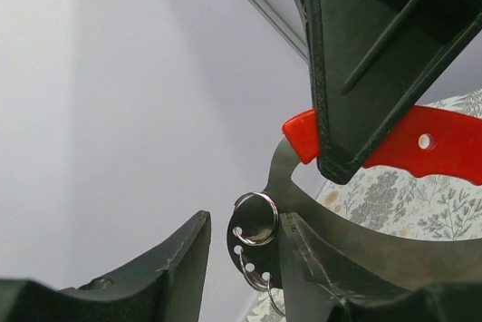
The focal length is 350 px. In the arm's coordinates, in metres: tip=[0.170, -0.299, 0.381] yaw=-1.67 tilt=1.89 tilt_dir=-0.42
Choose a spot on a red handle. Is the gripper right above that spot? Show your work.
Red handle: at (435, 141)
Going straight down, the gripper lands at: (244, 221)
Error right in the image ≈ 0.079 m
Error up in the image ≈ 0.006 m
Image right, in the arm's axes = (cos(yaw), sin(yaw)) = (cos(-1.67), sin(-1.67)) = (-0.099, -0.995)
Image up, in the arm's axes = (-sin(yaw), cos(yaw)) = (0.995, -0.099)
Move = error right × image right + error up × image up = 0.079 × (-0.099, -0.995) + 0.006 × (0.995, -0.099) = (-0.002, -0.079) m
New position = tip + move = (0.170, -0.299) + (-0.002, -0.079) = (0.168, -0.378) m
Length of the move = √((-0.002)² + (-0.079)²) = 0.079 m
Lined up (within 0.02 m)? 0.079 ≥ 0.02, so no
